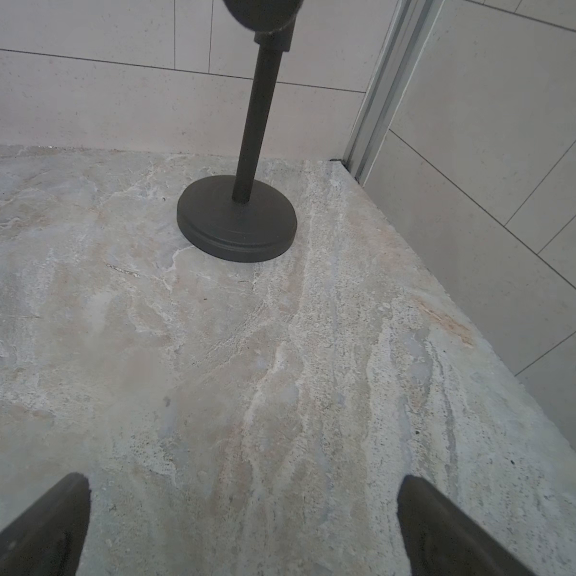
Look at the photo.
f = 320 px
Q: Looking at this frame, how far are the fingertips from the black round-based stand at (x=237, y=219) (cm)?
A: Around 22.0 cm, I'd say.
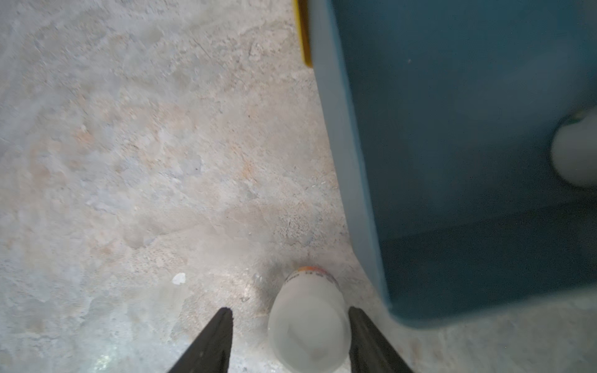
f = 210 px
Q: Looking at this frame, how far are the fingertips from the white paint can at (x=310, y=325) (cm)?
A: Around 1.5 cm, I'd say.
